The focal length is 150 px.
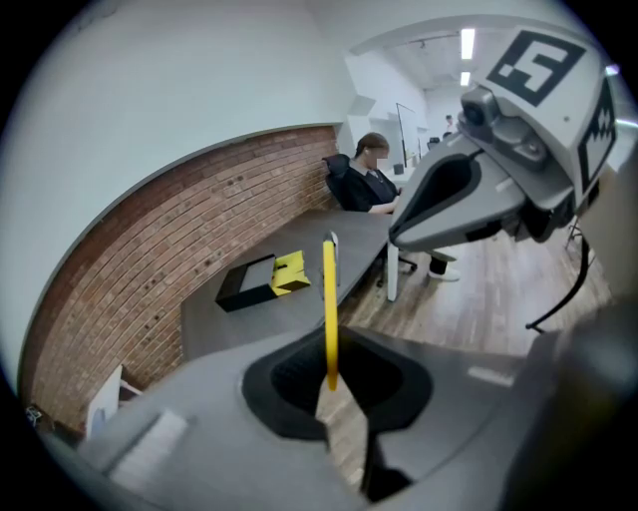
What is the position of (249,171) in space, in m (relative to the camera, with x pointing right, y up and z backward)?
(-0.498, 0.550, -0.871)

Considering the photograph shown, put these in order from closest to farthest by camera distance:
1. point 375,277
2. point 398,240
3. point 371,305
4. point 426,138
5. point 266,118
point 398,240
point 266,118
point 371,305
point 375,277
point 426,138

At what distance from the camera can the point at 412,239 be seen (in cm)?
10.9

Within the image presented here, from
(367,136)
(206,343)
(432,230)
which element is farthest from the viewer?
(367,136)

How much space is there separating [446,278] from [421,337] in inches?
24.19

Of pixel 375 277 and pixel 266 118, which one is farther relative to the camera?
pixel 375 277

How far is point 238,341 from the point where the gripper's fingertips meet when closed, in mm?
502

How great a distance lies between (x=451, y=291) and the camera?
1.032 m

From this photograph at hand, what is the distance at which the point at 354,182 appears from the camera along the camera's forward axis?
1.052 metres

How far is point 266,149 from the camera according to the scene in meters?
0.900

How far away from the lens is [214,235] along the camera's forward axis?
0.819m

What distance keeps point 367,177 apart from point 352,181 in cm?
12.9

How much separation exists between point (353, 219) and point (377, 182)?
470mm

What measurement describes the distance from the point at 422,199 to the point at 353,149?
5.016 feet

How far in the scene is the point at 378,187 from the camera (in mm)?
1084

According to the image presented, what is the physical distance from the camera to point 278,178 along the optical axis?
3.387ft

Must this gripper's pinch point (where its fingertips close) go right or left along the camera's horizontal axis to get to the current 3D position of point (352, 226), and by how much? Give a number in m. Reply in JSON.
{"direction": "right", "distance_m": 0.151}

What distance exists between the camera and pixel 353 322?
1125 mm

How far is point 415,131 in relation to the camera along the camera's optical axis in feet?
6.877

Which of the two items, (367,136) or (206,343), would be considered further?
(367,136)

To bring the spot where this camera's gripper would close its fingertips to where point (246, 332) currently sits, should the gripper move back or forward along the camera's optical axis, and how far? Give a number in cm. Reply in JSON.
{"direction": "forward", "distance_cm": 34.1}

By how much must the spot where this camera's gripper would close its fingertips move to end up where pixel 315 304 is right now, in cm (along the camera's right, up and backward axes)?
(-3.7, -11.7, -36.8)

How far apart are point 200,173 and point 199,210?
219mm

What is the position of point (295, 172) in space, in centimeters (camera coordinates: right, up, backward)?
(-23.2, 65.6, -111.6)

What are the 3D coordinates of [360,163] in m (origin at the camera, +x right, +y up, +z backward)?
(0.282, 0.707, -1.058)

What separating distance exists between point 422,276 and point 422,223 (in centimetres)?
144.9

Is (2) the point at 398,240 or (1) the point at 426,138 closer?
(2) the point at 398,240
